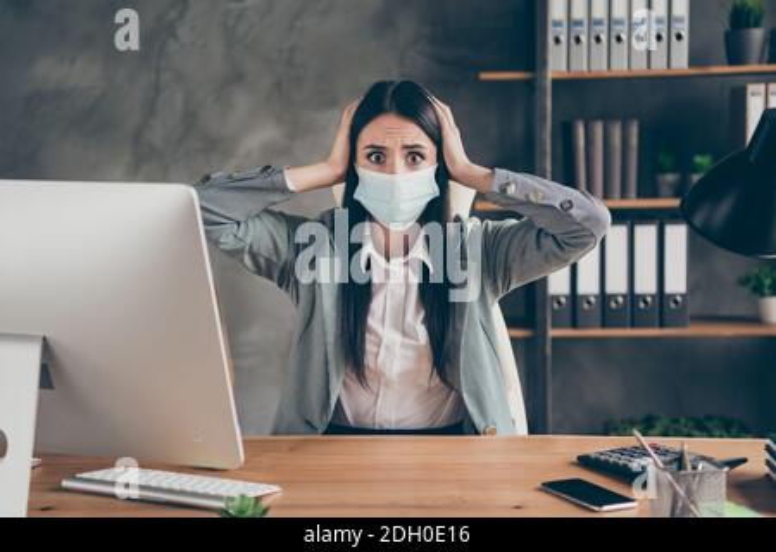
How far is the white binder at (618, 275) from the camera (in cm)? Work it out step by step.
Edges: (617, 223), (617, 327)
Real size ~ 30.3 cm
Size in the image = 327 - 223 = 104 px
Focal length ~ 1000 px
Distance = focal length * real size / size in the image = 1000 * 30.3 / 104 = 291.3 cm
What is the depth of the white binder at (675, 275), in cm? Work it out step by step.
Edges: (675, 223), (675, 327)
Real size ~ 30.4 cm
Size in the image = 327 - 223 = 104 px
Distance = focal length * real size / size in the image = 1000 * 30.4 / 104 = 292.3 cm
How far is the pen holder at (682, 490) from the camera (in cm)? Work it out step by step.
Edges: (647, 490), (726, 493)
Real size ~ 8.9 cm
Size in the image = sqrt((726 - 647)**2 + (493 - 490)**2) = 79 px
Distance = focal length * real size / size in the image = 1000 * 8.9 / 79 = 112.7 cm
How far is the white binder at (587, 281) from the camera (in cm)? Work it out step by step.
Edges: (598, 244), (599, 327)
Real size ~ 24.4 cm
Size in the image = sqrt((599 - 598)**2 + (327 - 244)**2) = 83 px
Distance = focal length * real size / size in the image = 1000 * 24.4 / 83 = 294.0 cm
